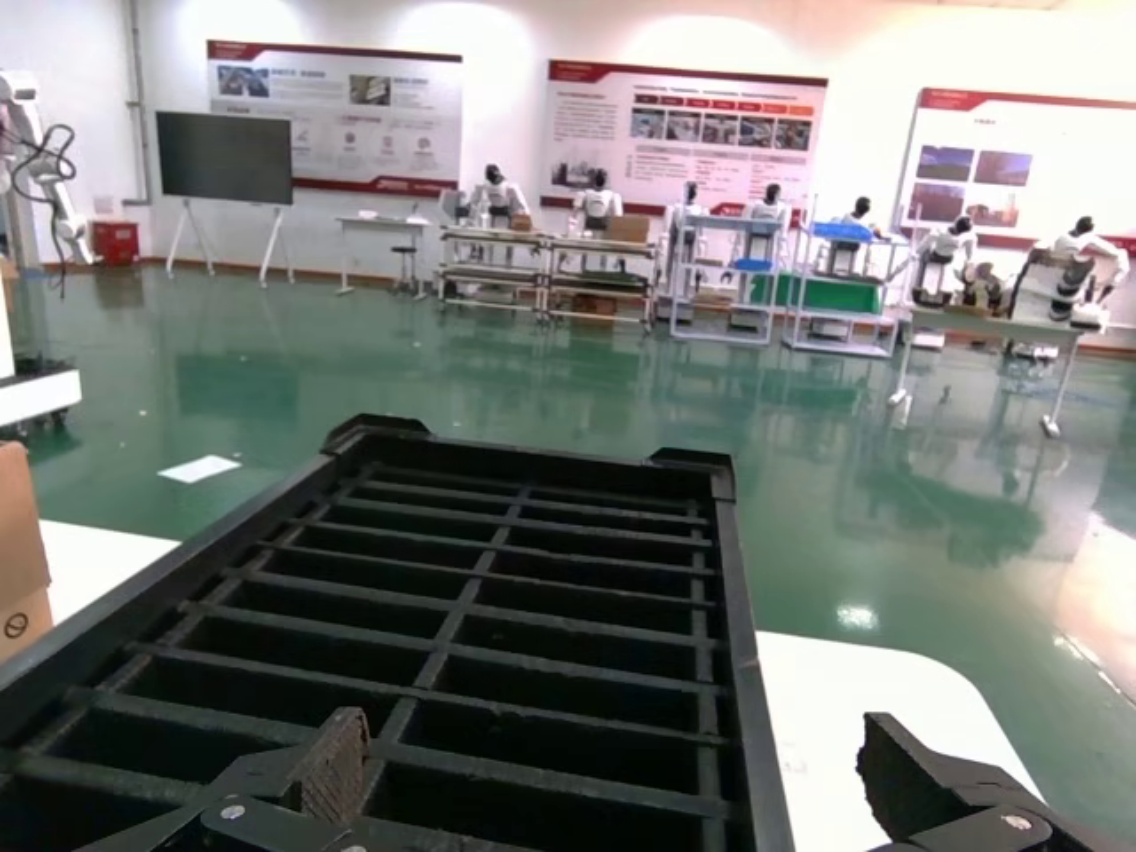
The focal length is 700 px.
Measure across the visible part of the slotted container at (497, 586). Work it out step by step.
True span ≈ 33.1 cm
Edge pixels: (55, 633), (753, 633)
Span in the image = 753 - 55 = 698 px
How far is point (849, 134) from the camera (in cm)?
602.3
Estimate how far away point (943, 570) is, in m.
2.507
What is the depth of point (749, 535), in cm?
263.8
